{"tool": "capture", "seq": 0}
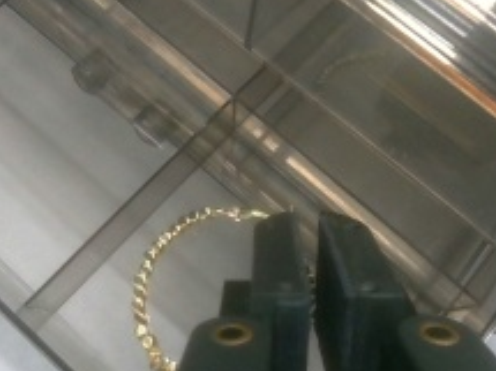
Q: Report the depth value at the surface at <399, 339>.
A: 6.5 centimetres
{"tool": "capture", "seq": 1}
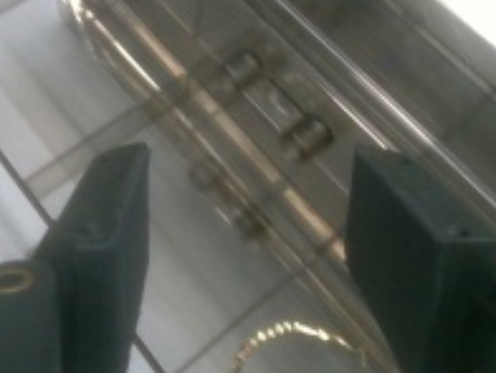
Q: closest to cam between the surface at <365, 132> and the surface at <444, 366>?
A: the surface at <444, 366>
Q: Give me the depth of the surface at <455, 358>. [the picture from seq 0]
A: 6.2 centimetres
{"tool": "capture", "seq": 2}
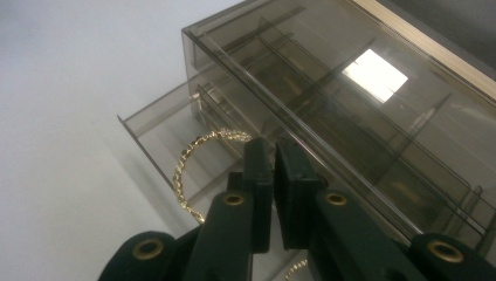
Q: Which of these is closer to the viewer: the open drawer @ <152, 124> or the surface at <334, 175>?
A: the surface at <334, 175>
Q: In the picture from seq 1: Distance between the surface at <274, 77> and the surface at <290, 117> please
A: 1.2 centimetres
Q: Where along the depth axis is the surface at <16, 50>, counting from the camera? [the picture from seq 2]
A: 27.0 centimetres
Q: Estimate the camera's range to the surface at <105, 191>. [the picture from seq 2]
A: 21.6 centimetres
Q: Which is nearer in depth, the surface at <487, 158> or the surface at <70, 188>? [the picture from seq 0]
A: the surface at <487, 158>
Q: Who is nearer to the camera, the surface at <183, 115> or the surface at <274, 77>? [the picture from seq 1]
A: the surface at <274, 77>
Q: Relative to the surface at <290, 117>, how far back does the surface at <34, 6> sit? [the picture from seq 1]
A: 9.8 centimetres
